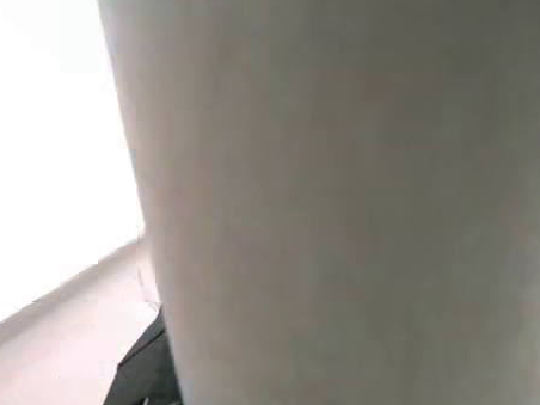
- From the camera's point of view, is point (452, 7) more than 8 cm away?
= no
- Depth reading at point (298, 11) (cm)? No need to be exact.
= 4
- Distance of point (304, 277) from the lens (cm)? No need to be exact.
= 5
